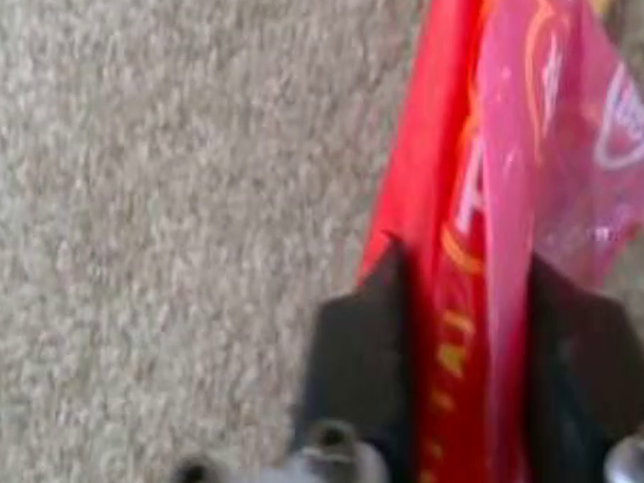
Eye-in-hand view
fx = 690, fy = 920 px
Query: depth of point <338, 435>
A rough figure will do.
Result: From the viewpoint of this photo, point <338, 435> is 8 cm away.
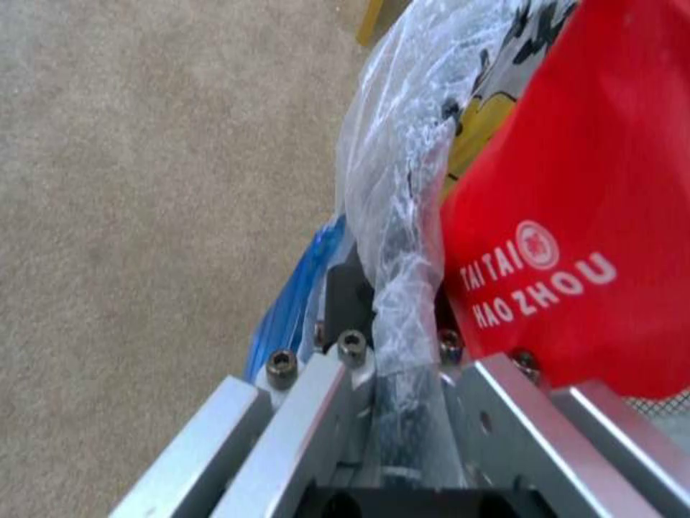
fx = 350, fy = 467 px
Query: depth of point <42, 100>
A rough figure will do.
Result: From the viewpoint of this photo, point <42, 100> is 44 cm away.
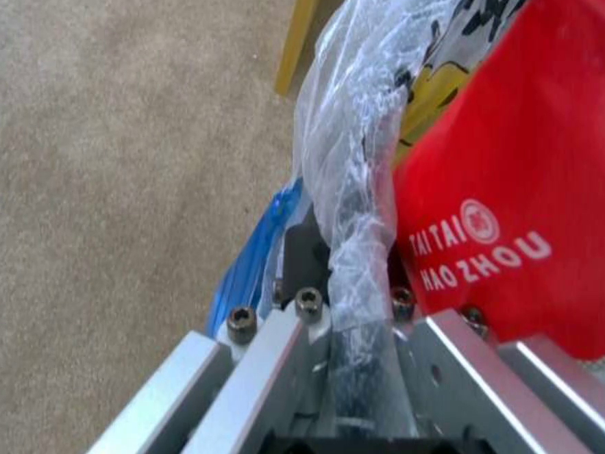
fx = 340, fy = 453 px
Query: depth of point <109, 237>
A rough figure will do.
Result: From the viewpoint of this photo, point <109, 237> is 43 cm away.
